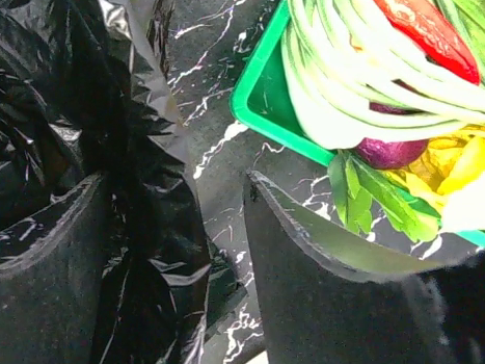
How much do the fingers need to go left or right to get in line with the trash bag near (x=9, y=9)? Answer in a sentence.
Measured left/right from the fingertips, the trash bag near (x=9, y=9) sits 3.7 centimeters left.

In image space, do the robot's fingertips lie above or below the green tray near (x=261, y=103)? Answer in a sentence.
In the picture, the robot's fingertips are below the green tray near (x=261, y=103).

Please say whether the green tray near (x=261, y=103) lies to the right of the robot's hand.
Yes.

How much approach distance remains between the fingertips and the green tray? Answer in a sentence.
Depth-wise, along the approach, the green tray lies in front of the fingers by 17.8 centimeters.

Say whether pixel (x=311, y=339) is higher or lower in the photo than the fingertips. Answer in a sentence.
Pixel (x=311, y=339) is lower in the photo.

